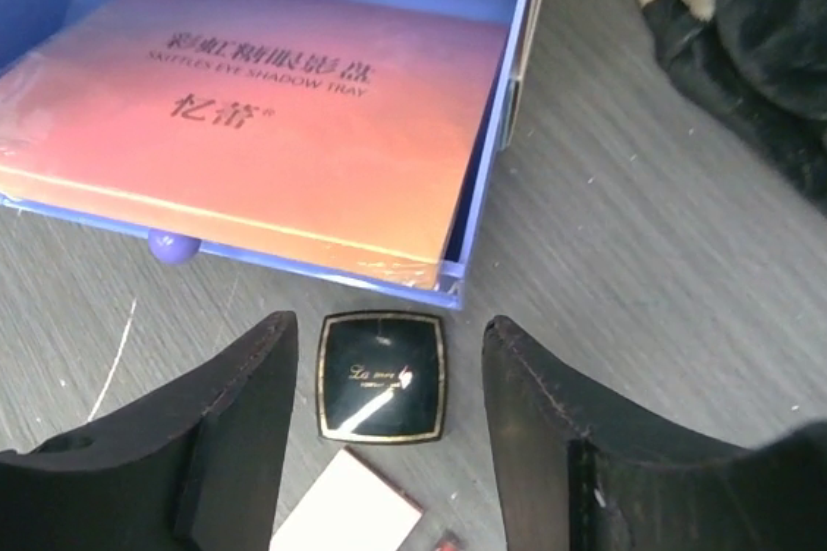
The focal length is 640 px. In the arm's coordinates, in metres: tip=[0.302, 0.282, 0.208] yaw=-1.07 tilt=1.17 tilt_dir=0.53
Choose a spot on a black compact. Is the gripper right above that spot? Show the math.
Black compact: pixel (381, 346)
Where the gripper would land: (420, 388)
Offset right in the picture ≈ -0.019 m
Offset up in the picture ≈ 0.022 m
Picture right, in the arm's axes = (cos(yaw), sin(yaw)) = (cos(-1.07), sin(-1.07)) = (0.480, -0.877)
Picture up, in the arm's axes = (-sin(yaw), cos(yaw)) = (0.877, 0.480)
Move = offset right × picture right + offset up × picture up = -0.019 × (0.480, -0.877) + 0.022 × (0.877, 0.480) = (0.010, 0.027) m
Target = tip + move = (0.302, 0.282) + (0.010, 0.027) = (0.312, 0.309) m
Length of the move = √(0.010² + 0.027²) = 0.029 m
Lined up (within 0.02 m)? 0.029 ≥ 0.02, so no
